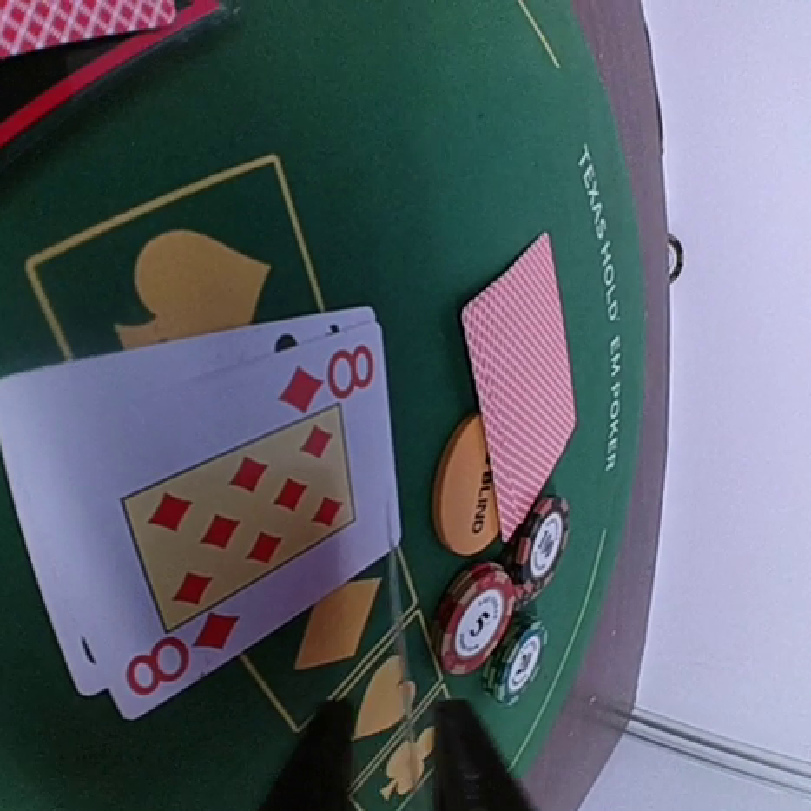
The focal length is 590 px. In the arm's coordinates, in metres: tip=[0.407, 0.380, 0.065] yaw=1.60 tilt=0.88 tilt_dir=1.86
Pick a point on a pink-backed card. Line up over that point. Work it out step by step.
Pink-backed card: at (516, 337)
Spot straight below the gripper: (233, 632)
Offset right in the image ≈ 0.112 m
Offset up in the image ≈ 0.055 m
Image right, in the arm's axes = (cos(yaw), sin(yaw)) = (cos(1.60), sin(1.60)) = (-0.029, 1.000)
Image up, in the arm's axes = (-sin(yaw), cos(yaw)) = (-1.000, -0.029)
Move = offset right × image right + offset up × image up = 0.112 × (-0.029, 1.000) + 0.055 × (-1.000, -0.029) = (-0.058, 0.110) m
New position = tip + move = (0.407, 0.380) + (-0.058, 0.110) = (0.349, 0.490) m
Distance to move = √((-0.058)² + 0.110²) = 0.124 m
Lined up before the move (within 0.02 m)? 0.124 ≥ 0.02, so no
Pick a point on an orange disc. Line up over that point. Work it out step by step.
Orange disc: at (466, 511)
Spot straight below the gripper: (233, 632)
Offset right in the image ≈ 0.085 m
Offset up in the image ≈ 0.004 m
Image right, in the arm's axes = (cos(yaw), sin(yaw)) = (cos(1.60), sin(1.60)) = (-0.029, 1.000)
Image up, in the arm's axes = (-sin(yaw), cos(yaw)) = (-1.000, -0.029)
Move = offset right × image right + offset up × image up = 0.085 × (-0.029, 1.000) + 0.004 × (-1.000, -0.029) = (-0.006, 0.085) m
New position = tip + move = (0.407, 0.380) + (-0.006, 0.085) = (0.401, 0.465) m
Distance to move = √((-0.006)² + 0.085²) = 0.085 m
Lined up before the move (within 0.02 m)? 0.085 ≥ 0.02, so no
